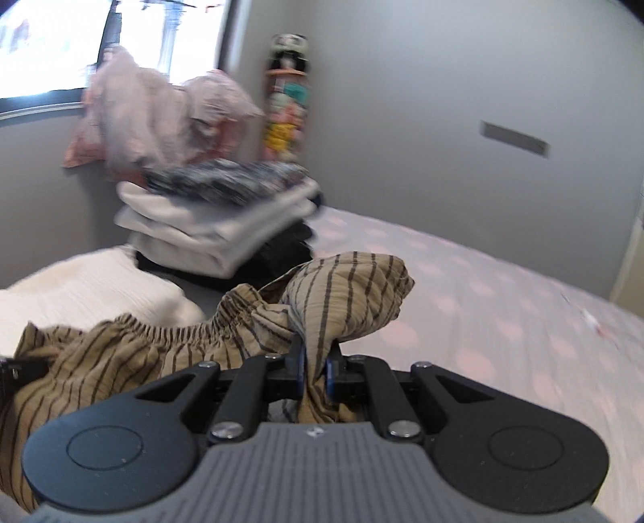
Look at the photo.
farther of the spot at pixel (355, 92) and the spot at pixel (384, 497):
the spot at pixel (355, 92)
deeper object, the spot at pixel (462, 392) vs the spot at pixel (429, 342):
the spot at pixel (429, 342)
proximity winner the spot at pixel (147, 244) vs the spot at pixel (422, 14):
the spot at pixel (147, 244)
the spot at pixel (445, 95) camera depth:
146.1 cm
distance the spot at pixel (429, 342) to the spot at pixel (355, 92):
172.4 cm
